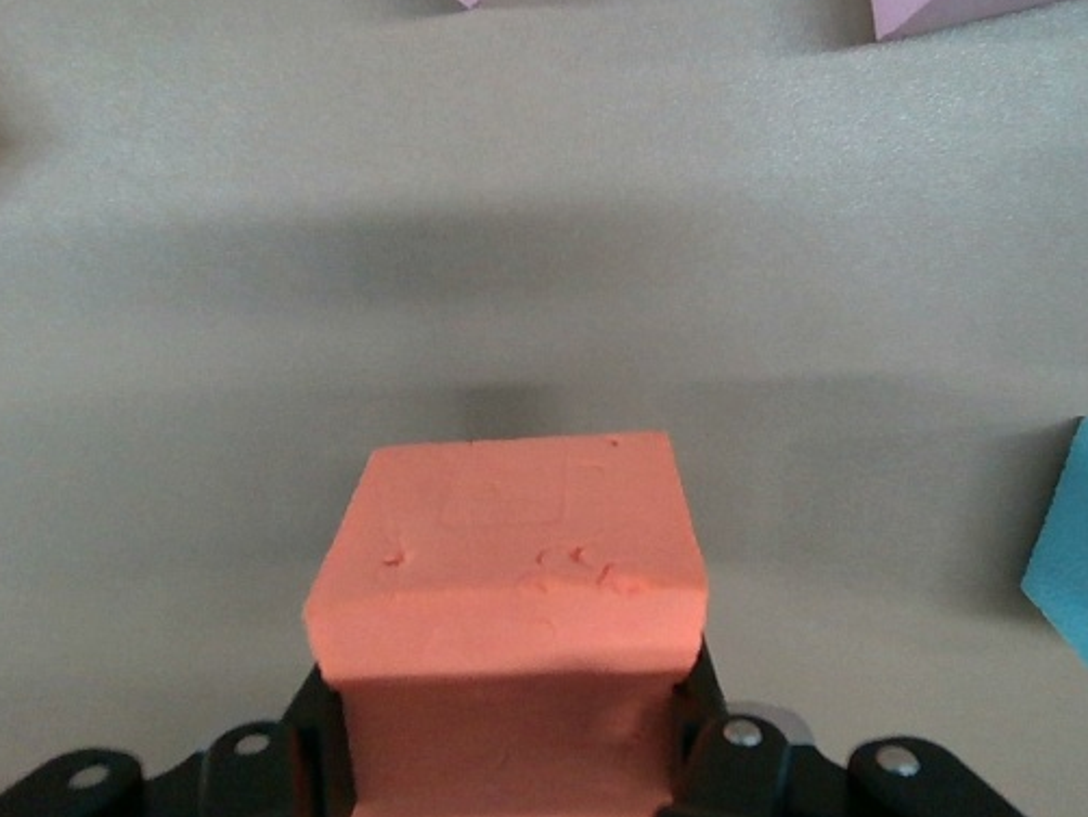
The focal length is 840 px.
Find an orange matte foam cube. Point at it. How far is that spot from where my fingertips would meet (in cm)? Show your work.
Where the fingertips would meet: pixel (519, 655), depth ≈ 16.4 cm
Orange matte foam cube: pixel (506, 612), depth ≈ 12.5 cm
Ahead = object depth - fingertip depth = 12.5 - 16.4 = -3.9 cm
Right of the fingertips ≈ 0.1 cm
Down from the fingertips ≈ -2.1 cm
Distance = √(ahead² + right² + down²) = √((-3.9)² + 0.1² + (-2.1)²) = 4.4 cm
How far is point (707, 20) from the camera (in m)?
0.240
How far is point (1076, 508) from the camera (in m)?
0.242
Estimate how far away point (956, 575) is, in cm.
26.4
